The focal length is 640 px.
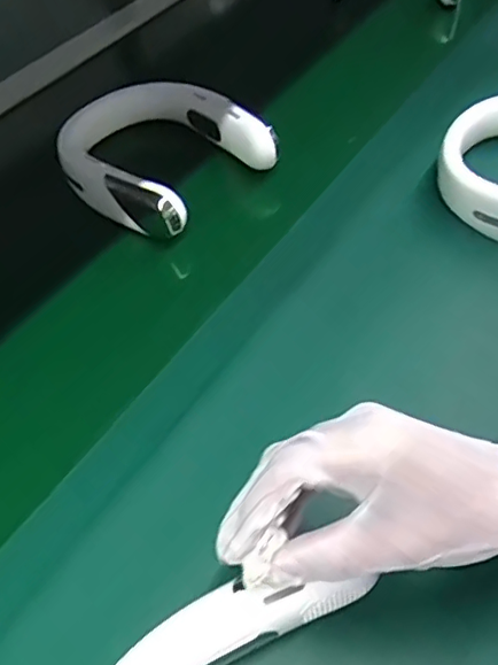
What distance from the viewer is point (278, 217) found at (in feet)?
2.283

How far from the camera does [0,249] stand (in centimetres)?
116.1

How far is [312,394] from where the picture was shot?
73.5cm

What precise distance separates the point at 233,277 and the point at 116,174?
18.0 cm

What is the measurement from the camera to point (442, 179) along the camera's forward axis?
1.959ft

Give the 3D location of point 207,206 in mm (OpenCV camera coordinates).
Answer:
(-45, -137, 682)

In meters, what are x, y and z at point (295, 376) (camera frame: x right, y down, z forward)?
(0.053, 0.049, 0.730)

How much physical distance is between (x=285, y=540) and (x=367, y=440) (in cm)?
6.7

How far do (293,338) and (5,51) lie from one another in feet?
3.185

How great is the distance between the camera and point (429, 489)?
0.988ft

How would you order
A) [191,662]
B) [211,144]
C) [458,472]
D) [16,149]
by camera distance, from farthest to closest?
[16,149] > [211,144] > [191,662] > [458,472]

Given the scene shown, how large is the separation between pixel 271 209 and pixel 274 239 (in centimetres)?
3.3

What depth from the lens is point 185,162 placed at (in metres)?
0.675

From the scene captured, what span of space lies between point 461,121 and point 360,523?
1.486ft

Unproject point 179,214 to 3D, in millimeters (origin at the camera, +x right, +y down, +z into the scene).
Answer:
(-63, -107, 569)

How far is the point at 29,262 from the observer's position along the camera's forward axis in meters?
1.172

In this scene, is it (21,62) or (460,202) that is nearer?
(460,202)

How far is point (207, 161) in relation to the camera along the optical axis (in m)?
0.677

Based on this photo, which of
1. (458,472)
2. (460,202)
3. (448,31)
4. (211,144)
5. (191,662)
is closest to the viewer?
(458,472)

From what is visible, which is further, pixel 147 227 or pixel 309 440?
pixel 147 227

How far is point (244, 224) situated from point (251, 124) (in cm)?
11.3

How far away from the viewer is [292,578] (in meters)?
0.315

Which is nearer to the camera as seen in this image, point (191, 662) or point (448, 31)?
point (191, 662)
